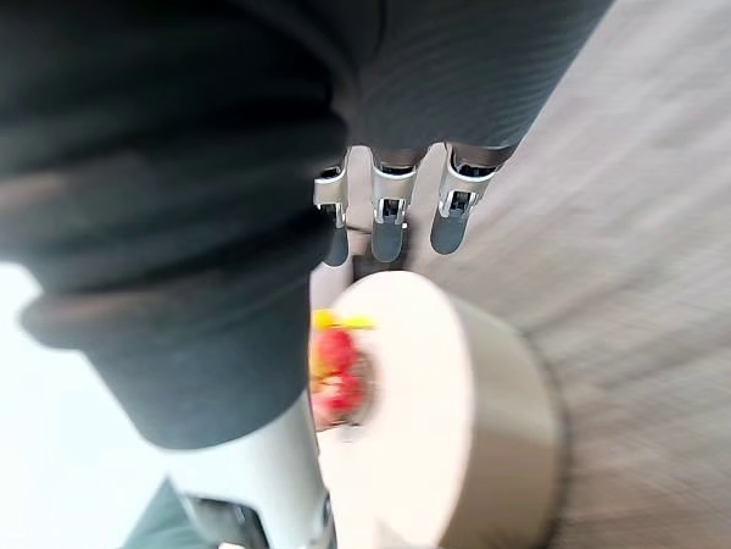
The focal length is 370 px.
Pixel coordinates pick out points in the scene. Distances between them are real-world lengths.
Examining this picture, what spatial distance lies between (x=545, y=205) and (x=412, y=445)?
1.949 ft

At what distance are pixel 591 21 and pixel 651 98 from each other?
855 millimetres

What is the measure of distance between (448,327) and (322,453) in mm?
381

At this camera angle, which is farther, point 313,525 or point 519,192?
point 519,192

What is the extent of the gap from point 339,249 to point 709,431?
1.916 feet

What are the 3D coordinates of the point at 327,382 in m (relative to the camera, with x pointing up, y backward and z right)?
(-0.199, -0.667, -0.070)

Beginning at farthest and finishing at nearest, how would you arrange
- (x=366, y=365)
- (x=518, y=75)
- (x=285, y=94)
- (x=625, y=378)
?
(x=366, y=365), (x=625, y=378), (x=518, y=75), (x=285, y=94)

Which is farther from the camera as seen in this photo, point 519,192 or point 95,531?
point 519,192

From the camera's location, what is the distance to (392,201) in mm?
163

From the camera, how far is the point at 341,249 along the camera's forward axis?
0.550 feet

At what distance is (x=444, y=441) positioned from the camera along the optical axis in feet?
1.59

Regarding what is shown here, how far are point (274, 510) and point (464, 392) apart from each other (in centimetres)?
49.3

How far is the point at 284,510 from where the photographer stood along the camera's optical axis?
79 millimetres

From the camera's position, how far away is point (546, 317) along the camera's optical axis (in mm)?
716

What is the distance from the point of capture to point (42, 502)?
0.66 metres

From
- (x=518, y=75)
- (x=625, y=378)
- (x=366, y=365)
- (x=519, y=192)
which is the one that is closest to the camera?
(x=518, y=75)

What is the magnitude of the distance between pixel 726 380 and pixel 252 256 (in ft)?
2.14

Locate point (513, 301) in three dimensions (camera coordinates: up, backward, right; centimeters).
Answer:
(-6.0, -79.6, 31.8)

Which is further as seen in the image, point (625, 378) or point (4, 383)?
point (4, 383)

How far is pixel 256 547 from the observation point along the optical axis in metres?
0.08

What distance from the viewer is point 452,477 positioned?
0.48m

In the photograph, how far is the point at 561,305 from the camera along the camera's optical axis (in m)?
0.70

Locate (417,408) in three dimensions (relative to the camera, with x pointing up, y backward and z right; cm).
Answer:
(-20.0, -54.5, 7.7)
